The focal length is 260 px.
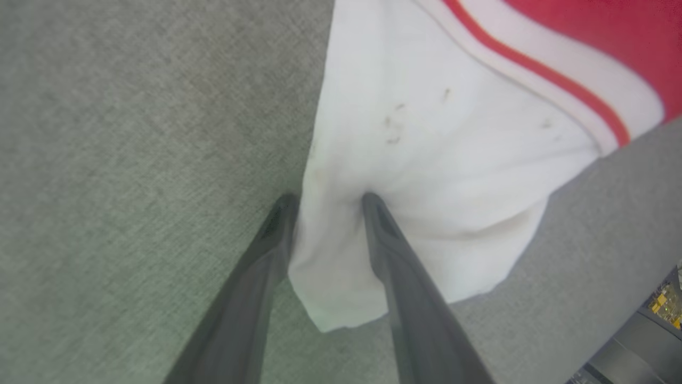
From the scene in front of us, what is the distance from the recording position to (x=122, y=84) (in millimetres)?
76

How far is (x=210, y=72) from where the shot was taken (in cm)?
7.8

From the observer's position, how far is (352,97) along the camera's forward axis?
0.285ft

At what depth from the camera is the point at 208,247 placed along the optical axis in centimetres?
8.7

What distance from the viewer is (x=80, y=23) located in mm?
72

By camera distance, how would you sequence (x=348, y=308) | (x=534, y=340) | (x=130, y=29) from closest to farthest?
(x=130, y=29) → (x=348, y=308) → (x=534, y=340)

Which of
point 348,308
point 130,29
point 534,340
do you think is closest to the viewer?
point 130,29

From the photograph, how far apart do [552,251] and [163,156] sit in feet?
0.516

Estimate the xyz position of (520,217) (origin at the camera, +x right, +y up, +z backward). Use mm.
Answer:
(75, -14, -106)

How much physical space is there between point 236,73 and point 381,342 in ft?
0.369

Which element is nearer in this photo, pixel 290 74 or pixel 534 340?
pixel 290 74

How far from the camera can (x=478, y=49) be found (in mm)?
91

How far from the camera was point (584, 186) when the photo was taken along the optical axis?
0.353 ft

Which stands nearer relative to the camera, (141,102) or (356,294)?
(141,102)

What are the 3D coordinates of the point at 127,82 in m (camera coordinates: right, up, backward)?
(-0.063, 0.030, -0.076)

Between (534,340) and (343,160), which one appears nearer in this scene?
(343,160)

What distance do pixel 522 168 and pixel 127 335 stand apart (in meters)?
0.160

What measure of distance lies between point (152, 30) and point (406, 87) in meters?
0.080

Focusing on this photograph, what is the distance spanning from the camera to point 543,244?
11.0 centimetres

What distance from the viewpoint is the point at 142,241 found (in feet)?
0.275

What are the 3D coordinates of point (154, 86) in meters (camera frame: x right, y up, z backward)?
(-0.055, 0.029, -0.077)

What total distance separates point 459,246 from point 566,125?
0.209 ft

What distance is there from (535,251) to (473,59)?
0.084m
